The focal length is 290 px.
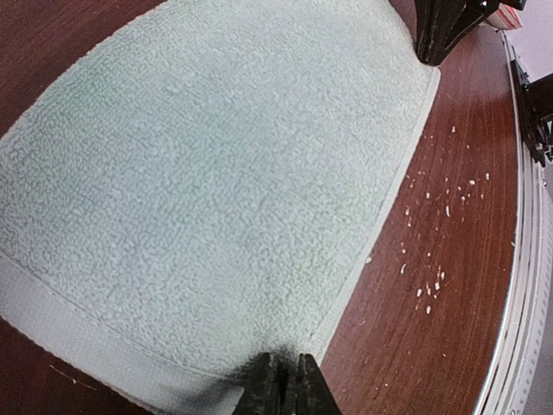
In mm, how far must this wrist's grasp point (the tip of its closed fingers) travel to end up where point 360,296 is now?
47

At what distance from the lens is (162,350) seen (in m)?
0.077

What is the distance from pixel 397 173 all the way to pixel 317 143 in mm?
50

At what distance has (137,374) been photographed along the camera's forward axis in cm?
7.3

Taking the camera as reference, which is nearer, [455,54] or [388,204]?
[388,204]

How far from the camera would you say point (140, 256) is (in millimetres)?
78

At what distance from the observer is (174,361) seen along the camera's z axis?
0.078 metres

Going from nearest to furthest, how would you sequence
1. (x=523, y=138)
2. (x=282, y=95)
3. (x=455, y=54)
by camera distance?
(x=282, y=95) → (x=455, y=54) → (x=523, y=138)

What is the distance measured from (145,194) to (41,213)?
34 millimetres

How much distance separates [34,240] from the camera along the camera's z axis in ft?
0.208

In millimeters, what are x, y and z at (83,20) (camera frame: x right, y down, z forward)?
(-89, -87, 88)

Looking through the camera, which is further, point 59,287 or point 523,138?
point 523,138

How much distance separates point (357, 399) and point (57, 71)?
0.191 m

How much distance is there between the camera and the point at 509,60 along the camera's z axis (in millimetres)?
339

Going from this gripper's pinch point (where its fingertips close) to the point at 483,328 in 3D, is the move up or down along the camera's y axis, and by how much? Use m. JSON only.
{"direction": "down", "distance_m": 0.028}

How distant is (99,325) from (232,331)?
42mm

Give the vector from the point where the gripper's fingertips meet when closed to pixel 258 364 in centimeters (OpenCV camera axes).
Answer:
(-0.9, -0.7, -1.0)

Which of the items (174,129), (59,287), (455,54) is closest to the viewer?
(59,287)

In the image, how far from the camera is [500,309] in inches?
7.08

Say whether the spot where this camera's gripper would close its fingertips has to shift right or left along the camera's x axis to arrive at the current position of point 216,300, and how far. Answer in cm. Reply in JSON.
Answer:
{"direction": "left", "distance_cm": 2.2}

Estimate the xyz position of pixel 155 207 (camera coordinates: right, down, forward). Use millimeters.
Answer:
(-39, -3, 83)

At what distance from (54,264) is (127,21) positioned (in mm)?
106

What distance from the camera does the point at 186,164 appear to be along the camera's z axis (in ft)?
0.292

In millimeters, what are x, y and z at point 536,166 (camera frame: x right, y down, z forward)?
(329, -65, 277)

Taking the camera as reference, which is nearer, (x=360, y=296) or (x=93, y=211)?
(x=93, y=211)

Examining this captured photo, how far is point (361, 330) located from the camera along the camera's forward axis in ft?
0.392

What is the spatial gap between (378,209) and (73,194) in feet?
0.394
